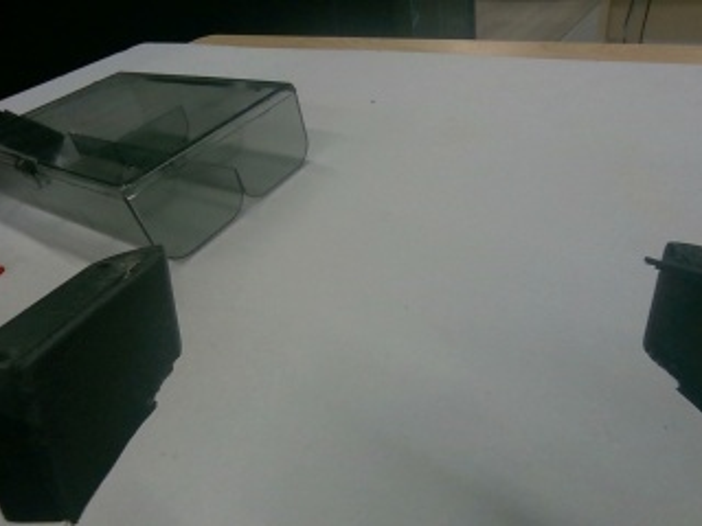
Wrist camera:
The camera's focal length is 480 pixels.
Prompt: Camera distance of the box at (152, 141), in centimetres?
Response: 26.0 centimetres.

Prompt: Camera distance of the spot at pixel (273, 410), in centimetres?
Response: 17.0 centimetres.

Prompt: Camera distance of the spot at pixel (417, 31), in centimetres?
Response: 165.4 centimetres.

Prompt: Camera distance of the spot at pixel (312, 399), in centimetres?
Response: 17.0 centimetres.

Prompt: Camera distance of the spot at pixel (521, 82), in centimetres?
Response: 34.5 centimetres.

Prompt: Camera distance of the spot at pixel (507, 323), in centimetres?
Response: 17.7 centimetres.

